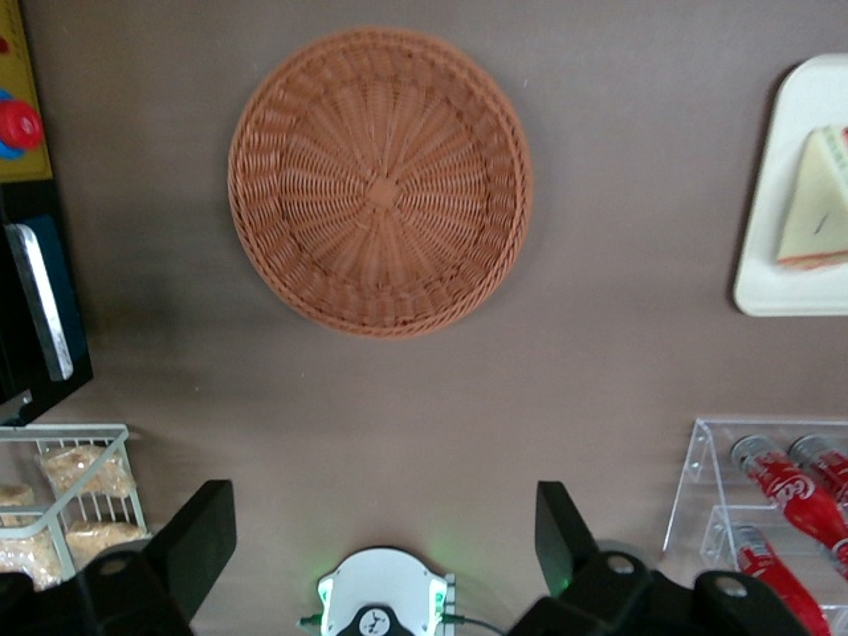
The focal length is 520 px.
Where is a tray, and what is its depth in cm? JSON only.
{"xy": [767, 272], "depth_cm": 57.3}
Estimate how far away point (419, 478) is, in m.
0.685
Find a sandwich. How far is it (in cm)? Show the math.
Position in the image: (815, 199)
Opposite edges: (811, 133), (811, 268)
Apparent span = 268 − 133 = 135 px
Actual span ≈ 14.4 cm
Distance = focal length × actual span / apparent span = 520 × 14.4 / 135 = 55.5 cm
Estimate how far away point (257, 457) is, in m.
0.672
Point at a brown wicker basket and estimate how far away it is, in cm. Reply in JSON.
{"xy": [380, 180], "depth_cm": 53.2}
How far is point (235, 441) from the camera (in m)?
0.664
